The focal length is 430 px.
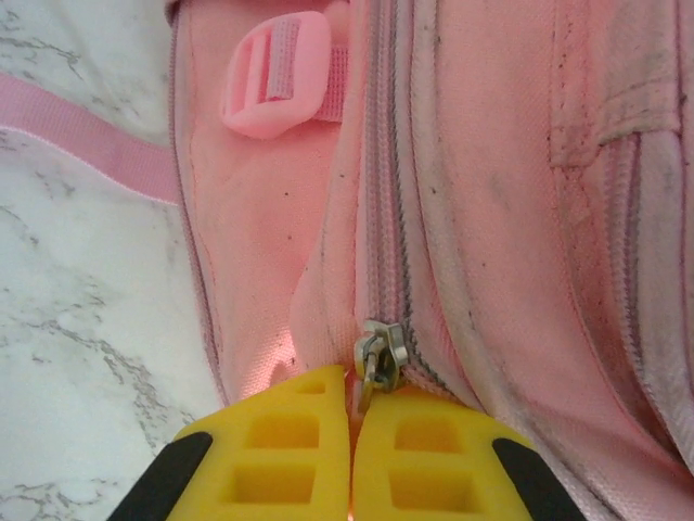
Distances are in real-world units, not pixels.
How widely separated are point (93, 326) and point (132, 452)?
0.052 meters

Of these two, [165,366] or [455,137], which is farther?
[165,366]

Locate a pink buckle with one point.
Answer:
(277,76)

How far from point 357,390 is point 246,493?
2.6 cm

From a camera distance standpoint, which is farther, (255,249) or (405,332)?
(255,249)

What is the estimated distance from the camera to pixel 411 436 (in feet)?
0.231

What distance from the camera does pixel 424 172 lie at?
0.089m

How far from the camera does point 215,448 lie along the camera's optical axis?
0.061 meters

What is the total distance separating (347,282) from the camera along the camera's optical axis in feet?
0.286

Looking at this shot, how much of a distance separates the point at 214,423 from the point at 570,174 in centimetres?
9.4

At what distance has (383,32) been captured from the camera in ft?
0.315

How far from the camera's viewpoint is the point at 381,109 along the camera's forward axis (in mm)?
92

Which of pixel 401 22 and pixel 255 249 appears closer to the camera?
pixel 401 22

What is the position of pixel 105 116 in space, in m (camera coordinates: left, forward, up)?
(0.101, 0.177, 0.060)

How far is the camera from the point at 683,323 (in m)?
0.084

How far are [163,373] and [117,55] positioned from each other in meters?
0.138

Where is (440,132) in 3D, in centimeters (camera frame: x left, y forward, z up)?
(-2.1, 9.5, 2.8)

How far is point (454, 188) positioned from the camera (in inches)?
3.67
